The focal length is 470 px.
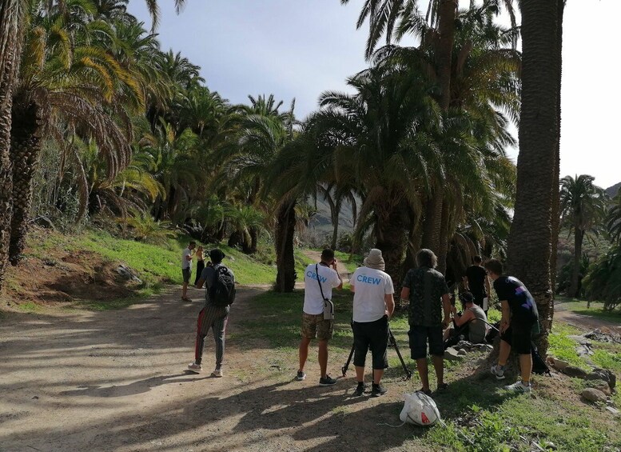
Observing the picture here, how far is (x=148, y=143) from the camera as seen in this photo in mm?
29984

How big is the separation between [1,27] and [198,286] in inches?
242

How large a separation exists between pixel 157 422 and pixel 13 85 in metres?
9.34

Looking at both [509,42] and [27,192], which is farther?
[509,42]

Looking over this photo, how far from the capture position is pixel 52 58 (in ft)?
42.4

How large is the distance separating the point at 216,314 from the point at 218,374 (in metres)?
0.82

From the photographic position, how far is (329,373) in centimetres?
700

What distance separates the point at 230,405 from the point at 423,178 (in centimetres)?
850

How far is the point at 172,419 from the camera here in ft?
16.3

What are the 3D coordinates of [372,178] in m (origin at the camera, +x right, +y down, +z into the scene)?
(1.91, -1.49, 14.53)

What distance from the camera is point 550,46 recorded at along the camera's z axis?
23.7ft

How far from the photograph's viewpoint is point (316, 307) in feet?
20.5

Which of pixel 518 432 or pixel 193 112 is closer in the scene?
pixel 518 432

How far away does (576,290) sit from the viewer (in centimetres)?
4647

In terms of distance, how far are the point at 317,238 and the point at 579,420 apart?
69408mm

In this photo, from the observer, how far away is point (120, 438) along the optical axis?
4.44m

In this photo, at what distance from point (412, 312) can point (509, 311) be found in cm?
128

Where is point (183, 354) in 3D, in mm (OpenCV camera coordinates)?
(-2137, 2164, 7855)

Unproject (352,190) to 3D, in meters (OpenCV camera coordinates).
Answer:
(1.71, -1.45, 18.86)

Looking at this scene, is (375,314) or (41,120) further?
(41,120)

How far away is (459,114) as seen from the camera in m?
14.2

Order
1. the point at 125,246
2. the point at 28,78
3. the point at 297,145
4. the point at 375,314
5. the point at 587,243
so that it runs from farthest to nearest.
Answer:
the point at 587,243
the point at 125,246
the point at 297,145
the point at 28,78
the point at 375,314

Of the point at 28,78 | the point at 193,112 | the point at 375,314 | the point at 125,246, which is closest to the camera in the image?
the point at 375,314
